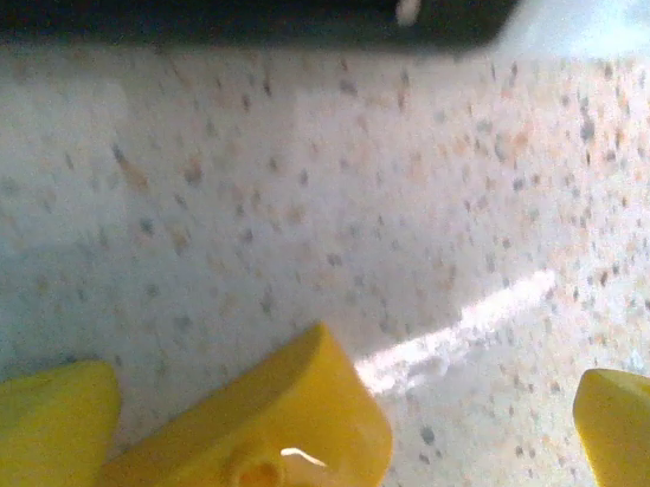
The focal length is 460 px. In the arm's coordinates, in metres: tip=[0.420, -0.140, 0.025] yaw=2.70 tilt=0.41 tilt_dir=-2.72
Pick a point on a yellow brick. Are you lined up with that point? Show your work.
Yellow brick: pixel (257, 449)
Spot straight below the gripper: (343, 388)
Error right in the picture ≈ -0.018 m
Error up in the picture ≈ -0.005 m
Picture right, in the arm's axes = (cos(yaw), sin(yaw)) = (cos(2.70), sin(2.70)) = (-0.904, 0.427)
Picture up, in the arm's axes = (-sin(yaw), cos(yaw)) = (-0.427, -0.904)
Move = error right * picture right + error up * picture up = -0.018 * (-0.904, 0.427) + (-0.005) * (-0.427, -0.904) = (0.018, -0.003) m
Goal = tip + move = (0.420, -0.140) + (0.018, -0.003) = (0.438, -0.143) m
Distance to move = sqrt(0.018^2 + (-0.003)^2) = 0.018 m
Lined up (within 0.02 m)? 0.018 < 0.02, so yes
